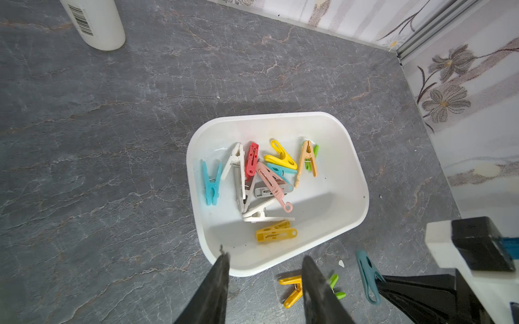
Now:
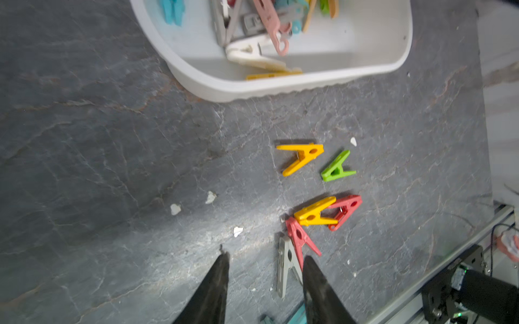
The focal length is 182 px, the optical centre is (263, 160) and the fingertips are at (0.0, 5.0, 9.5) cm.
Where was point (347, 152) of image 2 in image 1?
[336, 276]
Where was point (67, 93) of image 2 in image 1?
[143, 265]
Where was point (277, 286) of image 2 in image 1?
out of view
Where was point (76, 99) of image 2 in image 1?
[148, 268]
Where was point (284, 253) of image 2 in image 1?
out of view
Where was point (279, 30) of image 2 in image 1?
[283, 197]
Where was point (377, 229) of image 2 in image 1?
out of view
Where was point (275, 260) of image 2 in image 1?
out of view
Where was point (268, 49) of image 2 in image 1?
[272, 205]
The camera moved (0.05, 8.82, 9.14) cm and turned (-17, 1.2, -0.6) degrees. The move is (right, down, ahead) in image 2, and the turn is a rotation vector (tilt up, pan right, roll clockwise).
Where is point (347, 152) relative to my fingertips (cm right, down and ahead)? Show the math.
In image 1: (336, 276)
Lens distortion: small, but non-square pixels can throw off triangulation
Depth by eye ≈ 21.9 cm
Right of the camera = (x − centre x) × depth / focal length = (347 − 263) × 21.9 / 182 = 10.1 cm
Down from the camera = (y − centre y) × depth / focal length = (152 − 160) × 21.9 / 182 = -1.0 cm
From the fingertips = (right, down, depth) − fingertips = (10.1, -1.0, 21.9) − (0.0, 5.0, 9.5) = (10.1, -6.0, 12.4) cm
Would the fingertips close on that exact spot? no
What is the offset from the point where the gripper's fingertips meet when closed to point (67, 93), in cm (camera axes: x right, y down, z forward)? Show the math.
In image 1: (143, 265)
Lens distortion: small, but non-square pixels can throw off triangulation
Depth by eye ≈ 12.7 cm
Right of the camera ≈ -13.8 cm
Down from the camera ≈ -4.4 cm
From the fingertips = (right, down, depth) − fingertips = (-13.8, -4.4, 12.7) − (0.0, 5.0, 9.5) = (-13.8, -9.4, 3.2) cm
Would the fingertips close on that exact spot? no
